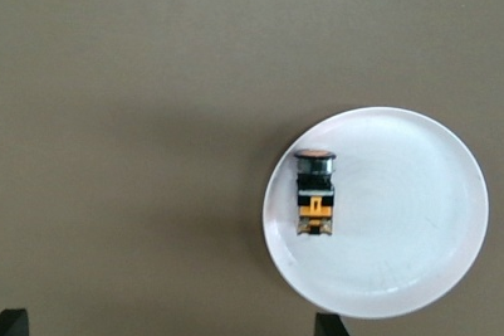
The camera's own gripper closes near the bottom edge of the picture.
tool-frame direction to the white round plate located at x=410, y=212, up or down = down
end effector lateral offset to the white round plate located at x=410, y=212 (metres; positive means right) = 0.188
